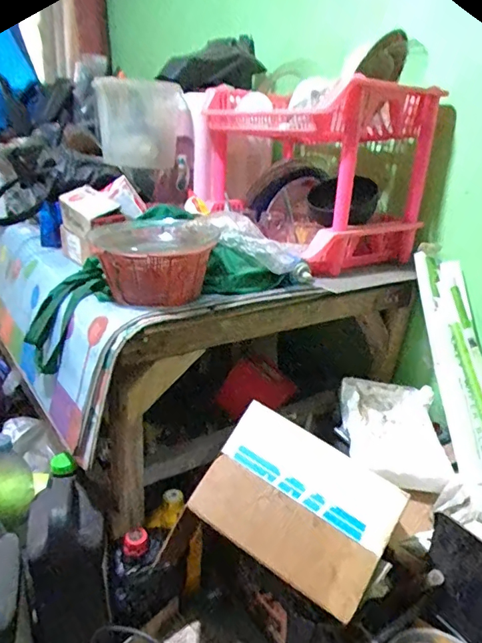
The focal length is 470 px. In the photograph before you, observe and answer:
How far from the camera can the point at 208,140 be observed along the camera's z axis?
1138 millimetres

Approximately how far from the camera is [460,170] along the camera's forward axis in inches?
37.41

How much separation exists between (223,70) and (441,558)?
1.115 metres

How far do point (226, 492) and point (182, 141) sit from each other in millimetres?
855

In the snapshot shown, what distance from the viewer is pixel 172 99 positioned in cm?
108.7

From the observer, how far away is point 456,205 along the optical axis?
3.166 feet

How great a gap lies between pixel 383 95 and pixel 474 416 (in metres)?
0.621

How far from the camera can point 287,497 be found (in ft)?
2.210

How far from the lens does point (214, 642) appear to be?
0.843m

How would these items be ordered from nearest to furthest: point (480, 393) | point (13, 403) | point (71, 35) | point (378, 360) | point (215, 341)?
point (215, 341), point (480, 393), point (378, 360), point (13, 403), point (71, 35)

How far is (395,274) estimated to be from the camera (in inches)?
38.19

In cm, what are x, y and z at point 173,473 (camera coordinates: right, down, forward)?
(-13.6, 30.5, 94.3)

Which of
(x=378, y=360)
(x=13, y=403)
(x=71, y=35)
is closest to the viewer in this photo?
(x=378, y=360)

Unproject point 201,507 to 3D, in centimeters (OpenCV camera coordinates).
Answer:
(-5.8, 27.5, 69.4)

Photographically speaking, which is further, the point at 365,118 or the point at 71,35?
the point at 71,35

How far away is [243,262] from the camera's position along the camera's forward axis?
846mm

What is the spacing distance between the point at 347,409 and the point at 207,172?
66.3 centimetres

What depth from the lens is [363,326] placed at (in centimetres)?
104.2

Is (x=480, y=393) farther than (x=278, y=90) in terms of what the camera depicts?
No

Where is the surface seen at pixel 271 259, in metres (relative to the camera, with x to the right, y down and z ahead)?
(0.054, -0.108, 0.818)

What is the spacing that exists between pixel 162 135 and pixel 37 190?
0.324m

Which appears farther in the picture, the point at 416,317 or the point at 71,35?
the point at 71,35

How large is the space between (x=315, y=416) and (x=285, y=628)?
1.489 feet
